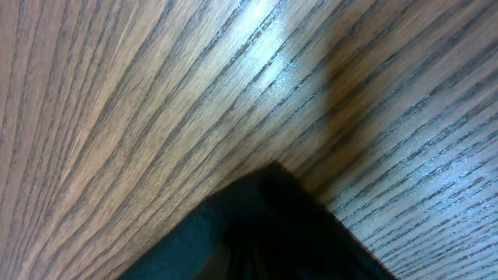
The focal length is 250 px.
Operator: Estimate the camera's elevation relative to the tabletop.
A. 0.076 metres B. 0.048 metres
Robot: A.
